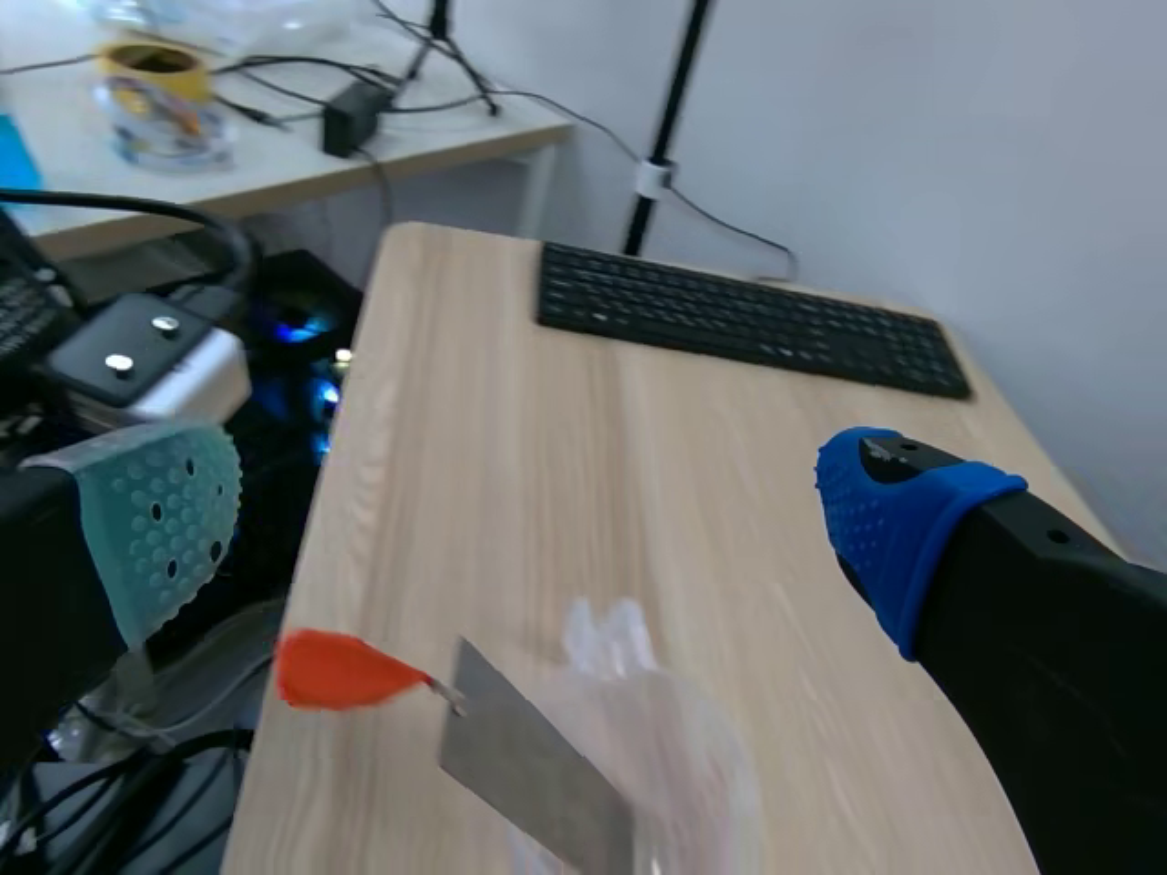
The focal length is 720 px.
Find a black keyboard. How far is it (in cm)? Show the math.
Pixel: (748, 319)
Edge pixels: (541, 283), (957, 360)
Apparent size = sqrt((957 - 541)**2 + (360 - 283)**2) = 423 px
True size ~ 40.8 cm
Distance from the camera = focal length * true size / apparent size = 720 * 40.8 / 423 = 69.4 cm
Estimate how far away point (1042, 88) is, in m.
0.635
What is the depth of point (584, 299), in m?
0.615
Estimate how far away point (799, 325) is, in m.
0.669
